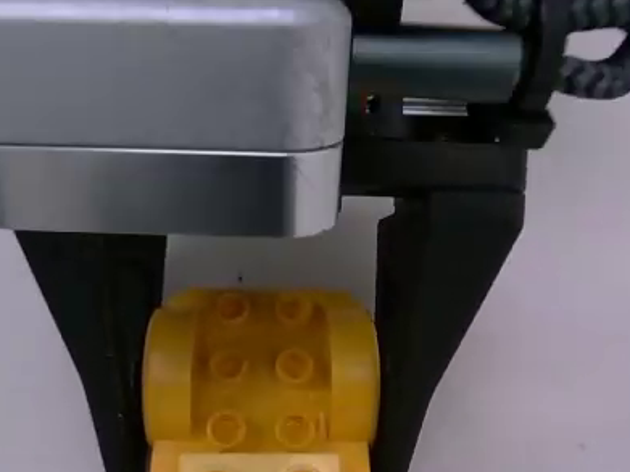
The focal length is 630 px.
How far is the yellow plastic car chassis at 260,401 from me, looking through this camera (centimeters)? Roughly is fine. Return JSON.
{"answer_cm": 14}

Depth reading at the rounded wheel arches at 355,364 (centimeters)? Roughly is fine. Return JSON.
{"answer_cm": 14}

If I drew a straight line from the spot at 369,105 to the yellow plastic car chassis at 260,401, how long would it be (centimeters)? Roughly is fine. Return JSON.
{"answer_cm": 7}

Roughly how far is the spot at 190,194 from the rounded wheel arches at 355,364 in the actual scene (centimeters)? Roughly is fine. Return JSON.
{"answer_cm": 7}

What is the depth value of the spot at 369,105 (centimeters)? Roughly is fine. Return JSON.
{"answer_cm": 12}

Estimate the distance that separates the spot at 382,208 and the spot at 505,332. (in centimeters) Roughly is fine. Return JSON.
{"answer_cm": 6}

What is the distance between the camera and the spot at 505,332 (centimeters)? Roughly is fine. Return JSON.
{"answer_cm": 19}

